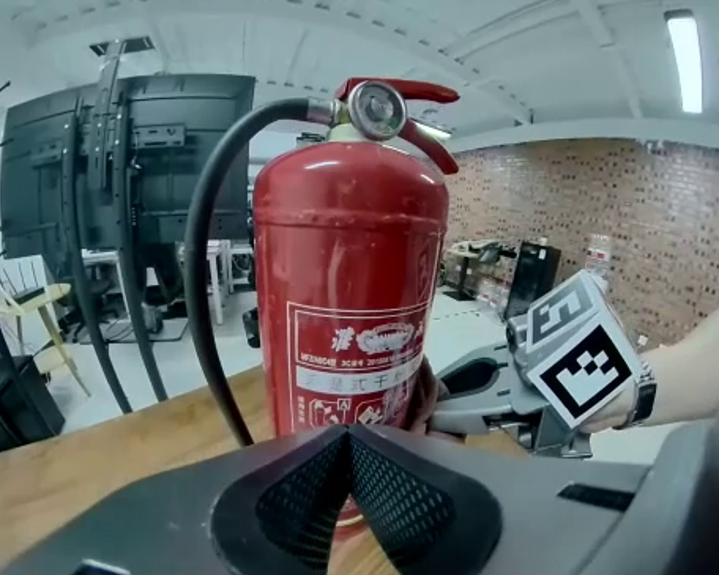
For the spot at pixel (558, 260) versus the extinguisher @ (350, 298), the deeper object is the spot at pixel (558, 260).
Weighing the spot at pixel (547, 186) against the spot at pixel (418, 235) for camera distance, the nearer is the spot at pixel (418, 235).
From where the picture was taken, the spot at pixel (355, 107) is about 0.1 metres away.
